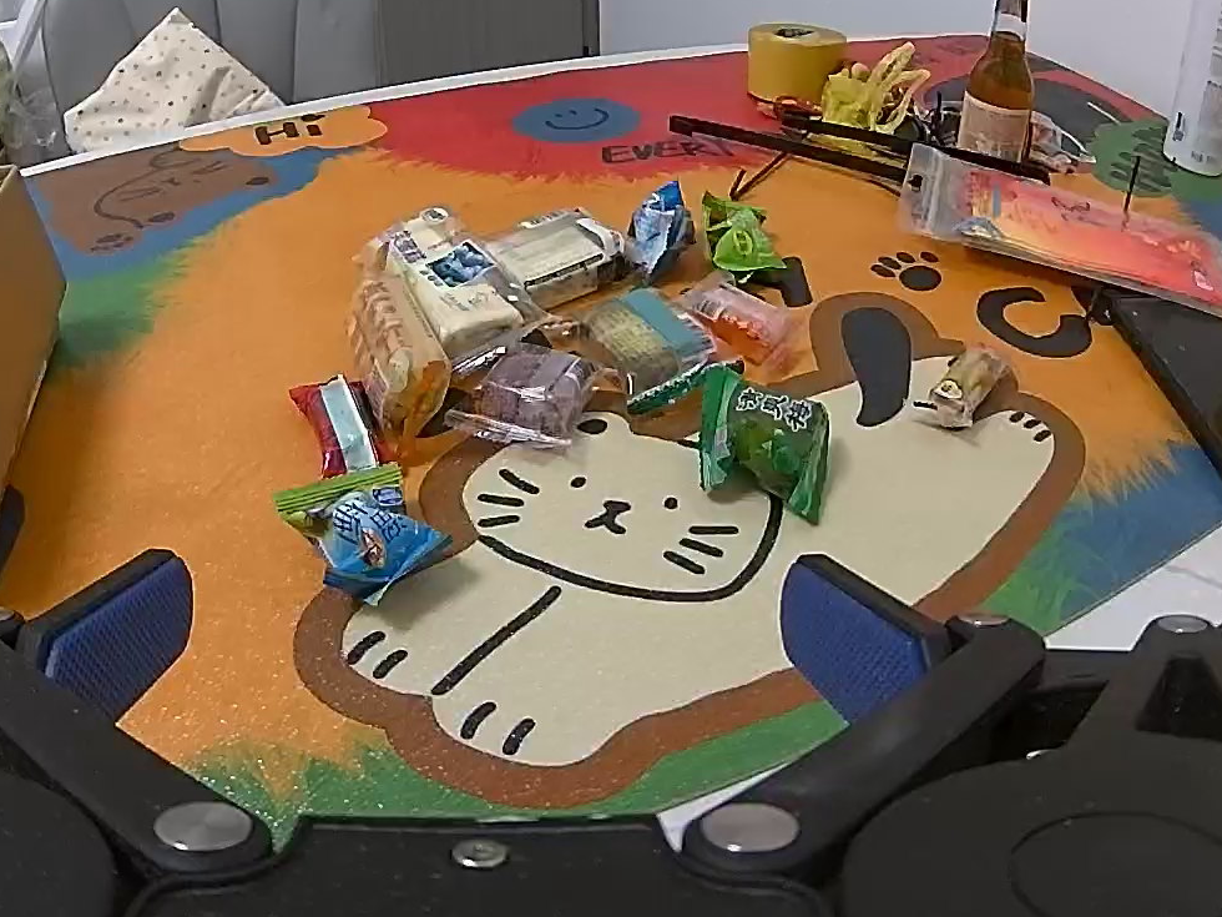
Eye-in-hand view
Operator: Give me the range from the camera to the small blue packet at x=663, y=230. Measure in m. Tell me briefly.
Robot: The distance from the camera to the small blue packet at x=663, y=230 is 0.487 meters.
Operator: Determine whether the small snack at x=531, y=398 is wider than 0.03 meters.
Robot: Yes
